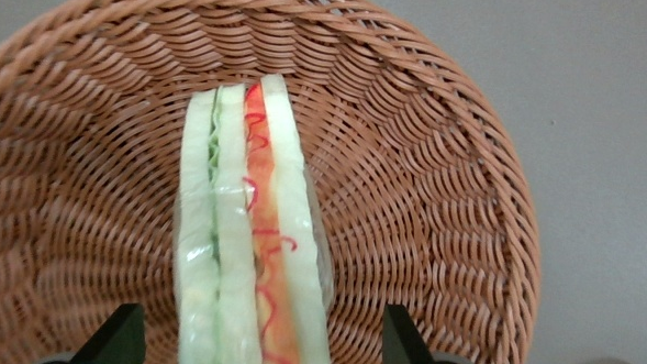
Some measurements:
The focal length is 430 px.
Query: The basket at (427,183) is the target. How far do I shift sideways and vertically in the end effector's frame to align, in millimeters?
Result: Move the gripper 82 mm to the right and 38 mm up.
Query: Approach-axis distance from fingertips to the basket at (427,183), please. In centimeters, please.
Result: Approximately 7.2 cm.
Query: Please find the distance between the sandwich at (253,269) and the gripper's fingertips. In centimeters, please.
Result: My estimate: 2.9 cm.
